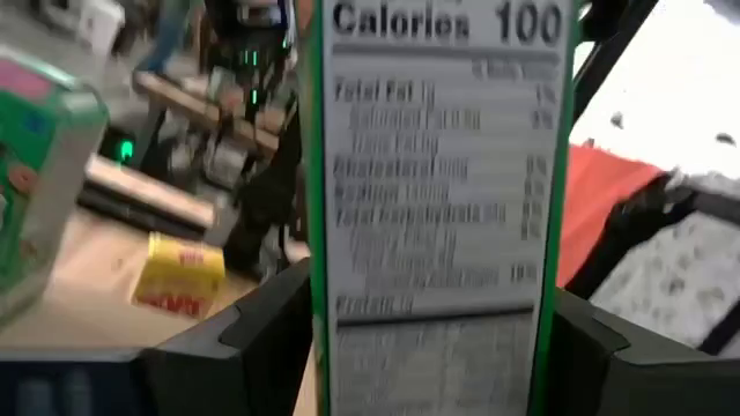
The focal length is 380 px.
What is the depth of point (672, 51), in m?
2.65
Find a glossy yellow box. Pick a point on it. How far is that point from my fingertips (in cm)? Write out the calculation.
Where the fingertips would meet: pixel (407, 276), depth ≈ 11.0 cm
Glossy yellow box: pixel (183, 273), depth ≈ 35.1 cm
Forward = object depth − fingertip depth = 35.1 − 11.0 = 24.1 cm
Right of the fingertips ≈ -18.8 cm
Down from the fingertips ≈ 4.0 cm
Total distance = √(forward² + right² + down²) = √(24.1² + (-18.8)² + 4.0²) = 30.8 cm
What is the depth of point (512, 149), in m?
0.06
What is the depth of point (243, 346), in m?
0.06
